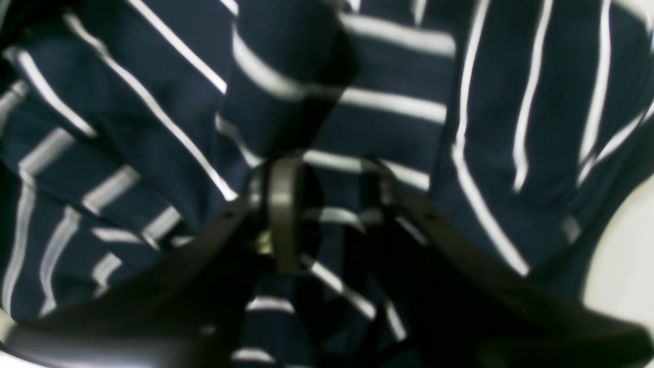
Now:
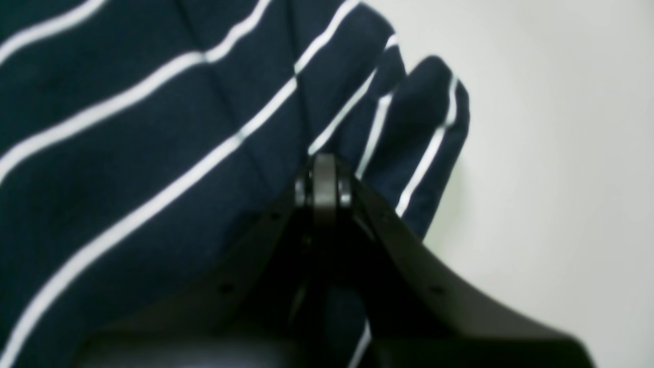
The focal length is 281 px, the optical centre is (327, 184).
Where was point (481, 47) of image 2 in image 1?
out of view
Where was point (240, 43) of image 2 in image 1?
out of view
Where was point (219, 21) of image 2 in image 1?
out of view
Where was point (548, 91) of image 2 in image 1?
out of view
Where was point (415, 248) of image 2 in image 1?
on the gripper
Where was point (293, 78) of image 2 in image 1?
out of view
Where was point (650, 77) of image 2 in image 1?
out of view
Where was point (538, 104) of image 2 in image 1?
out of view
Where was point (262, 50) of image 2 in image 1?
out of view
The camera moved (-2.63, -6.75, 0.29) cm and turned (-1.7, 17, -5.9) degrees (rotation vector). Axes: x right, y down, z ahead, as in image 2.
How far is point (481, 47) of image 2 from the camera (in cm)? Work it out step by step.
Match in image 1: out of view, so can't triangulate
Depth ≈ 16.1 cm
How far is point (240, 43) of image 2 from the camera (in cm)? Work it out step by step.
Match in image 1: out of view, so can't triangulate
Depth ≈ 13.2 cm
